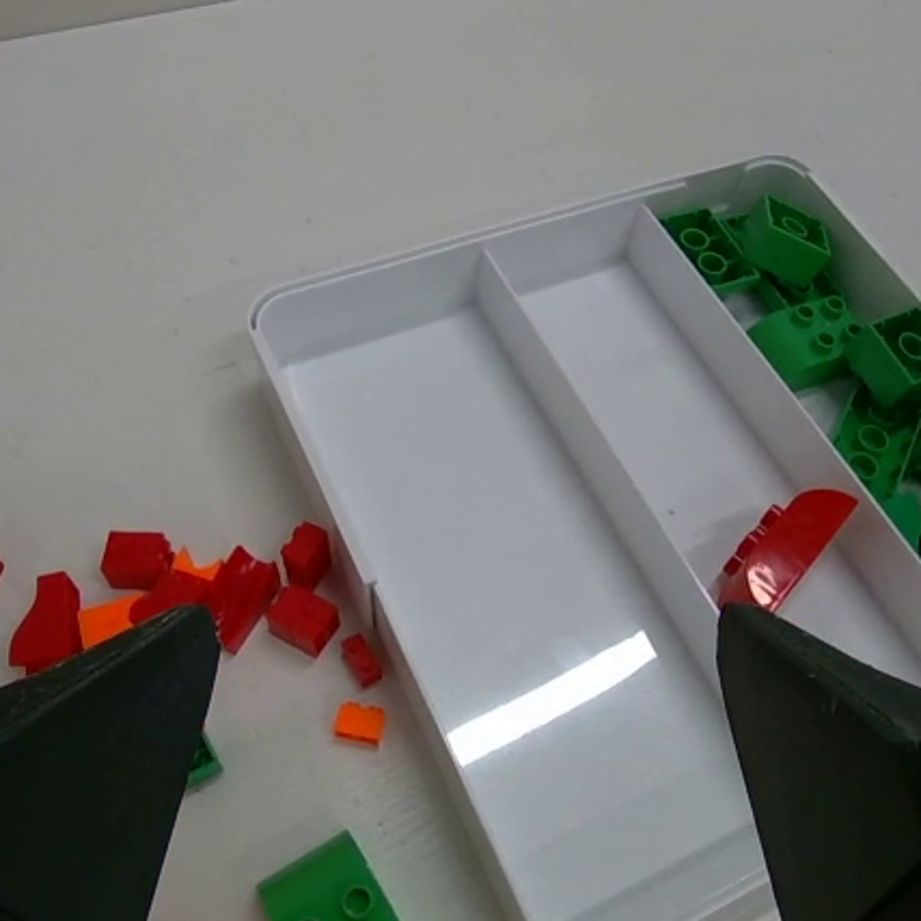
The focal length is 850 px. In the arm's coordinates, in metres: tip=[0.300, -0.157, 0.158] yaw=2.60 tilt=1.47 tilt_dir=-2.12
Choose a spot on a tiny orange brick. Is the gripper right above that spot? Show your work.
Tiny orange brick: at (361, 723)
Spot straight below the gripper: (438, 831)
Error right in the image ≈ -0.027 m
Error up in the image ≈ 0.034 m
Image right, in the arm's axes = (cos(yaw), sin(yaw)) = (cos(2.60), sin(2.60)) = (-0.857, 0.516)
Image up, in the arm's axes = (-sin(yaw), cos(yaw)) = (-0.516, -0.857)
Move = error right × image right + error up × image up = -0.027 × (-0.857, 0.516) + 0.034 × (-0.516, -0.857) = (0.006, -0.043) m
New position = tip + move = (0.300, -0.157) + (0.006, -0.043) = (0.306, -0.200) m
Distance to move = √(0.006² + (-0.043)²) = 0.043 m
Lined up (within 0.02 m)? 0.043 ≥ 0.02, so no
